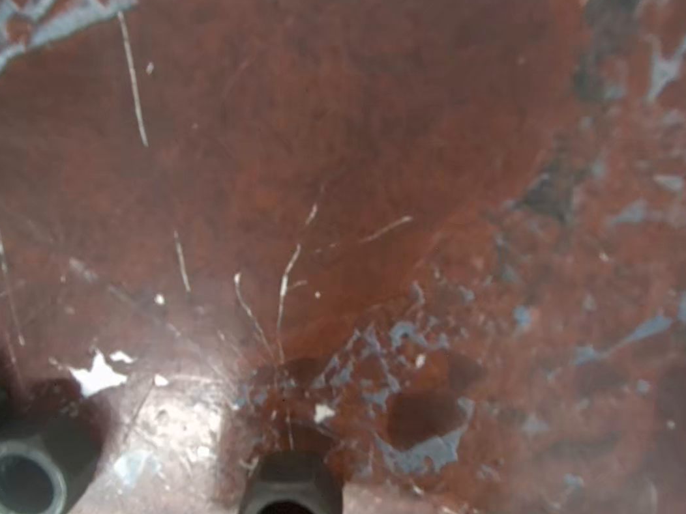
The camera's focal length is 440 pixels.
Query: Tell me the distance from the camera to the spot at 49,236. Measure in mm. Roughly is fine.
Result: 91
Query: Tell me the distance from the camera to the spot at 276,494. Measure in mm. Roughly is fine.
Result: 87
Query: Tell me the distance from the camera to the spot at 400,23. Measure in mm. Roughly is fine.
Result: 82
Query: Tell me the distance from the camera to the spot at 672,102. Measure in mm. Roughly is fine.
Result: 84
